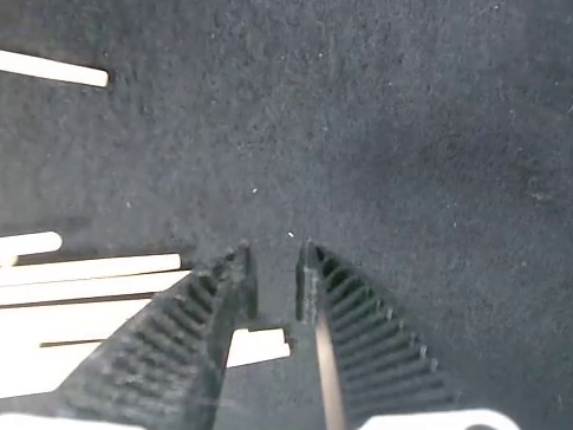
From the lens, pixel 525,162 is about 6.9 inches away.
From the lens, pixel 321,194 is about 7.0 inches away.
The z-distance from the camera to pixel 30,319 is 7.2 inches.
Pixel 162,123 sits 6.8 inches from the camera.
